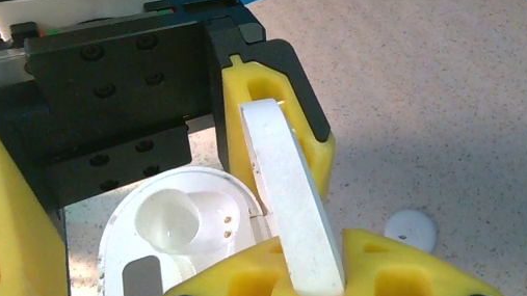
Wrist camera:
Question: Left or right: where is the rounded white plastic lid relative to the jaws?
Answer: right

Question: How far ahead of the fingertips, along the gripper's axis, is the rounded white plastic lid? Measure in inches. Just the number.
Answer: 8.8

